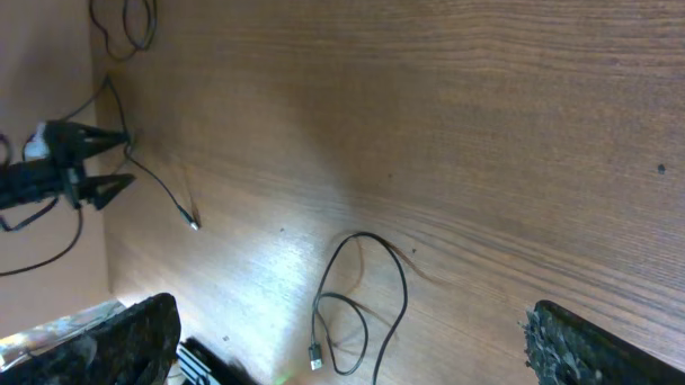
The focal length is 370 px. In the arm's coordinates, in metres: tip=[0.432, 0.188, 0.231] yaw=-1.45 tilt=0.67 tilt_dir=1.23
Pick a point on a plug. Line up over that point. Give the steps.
Plug: pixel (313, 350)
Where the gripper would land: (534, 192)
Error right in the picture: about -0.236 m
Error up in the picture: about -0.227 m
Picture right, in the arm's axes = (cos(yaw), sin(yaw)) = (cos(-1.45), sin(-1.45)) = (0.121, -0.993)
Picture up, in the arm's axes = (-sin(yaw), cos(yaw)) = (0.993, 0.121)
Move = error right * picture right + error up * picture up = -0.236 * (0.121, -0.993) + (-0.227) * (0.993, 0.121) = (-0.254, 0.207) m
Goal = tip + move = (0.432, 0.188) + (-0.254, 0.207) = (0.178, 0.395) m
Length of the move = sqrt((-0.254)^2 + 0.207^2) = 0.328 m
Lined up already (within 0.02 m)? 0.328 >= 0.02, so no
